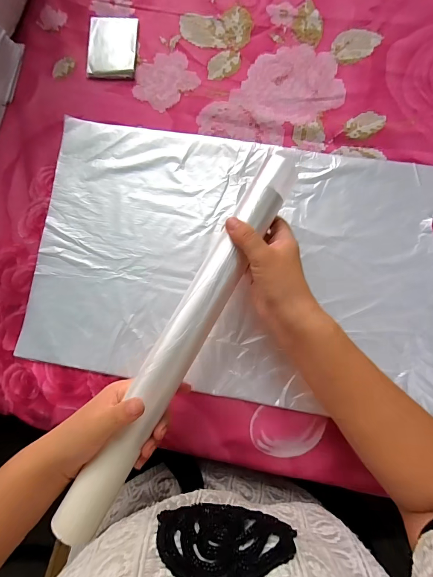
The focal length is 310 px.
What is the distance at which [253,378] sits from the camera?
0.343m

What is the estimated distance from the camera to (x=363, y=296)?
349mm

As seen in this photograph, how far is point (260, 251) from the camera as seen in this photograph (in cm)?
27.1

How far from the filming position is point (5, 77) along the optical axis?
0.393m

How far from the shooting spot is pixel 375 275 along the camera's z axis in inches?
13.76

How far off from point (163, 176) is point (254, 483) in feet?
1.296

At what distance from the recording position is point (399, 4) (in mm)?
391

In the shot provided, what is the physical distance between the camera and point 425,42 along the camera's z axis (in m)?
0.384

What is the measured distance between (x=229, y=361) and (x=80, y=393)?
0.176 metres

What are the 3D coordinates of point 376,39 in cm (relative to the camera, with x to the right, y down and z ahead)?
(20.3, -31.7, 38.9)

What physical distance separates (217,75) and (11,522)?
51.7 centimetres

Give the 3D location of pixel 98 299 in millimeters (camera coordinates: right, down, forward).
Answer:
(-139, 13, 362)

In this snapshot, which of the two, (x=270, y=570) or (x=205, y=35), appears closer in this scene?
(x=270, y=570)

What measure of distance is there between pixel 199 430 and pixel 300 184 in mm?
309

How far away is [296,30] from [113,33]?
0.787 feet

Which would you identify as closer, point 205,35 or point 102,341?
point 102,341

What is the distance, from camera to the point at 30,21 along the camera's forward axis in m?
0.408

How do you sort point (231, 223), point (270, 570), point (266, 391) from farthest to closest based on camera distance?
point (266, 391), point (231, 223), point (270, 570)

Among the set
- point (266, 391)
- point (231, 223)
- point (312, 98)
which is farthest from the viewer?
point (312, 98)

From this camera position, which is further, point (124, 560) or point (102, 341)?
point (102, 341)

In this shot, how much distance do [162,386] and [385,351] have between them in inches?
9.70

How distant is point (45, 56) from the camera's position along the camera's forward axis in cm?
40.5

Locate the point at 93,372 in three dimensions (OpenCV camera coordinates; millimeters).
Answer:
(-142, 98, 355)
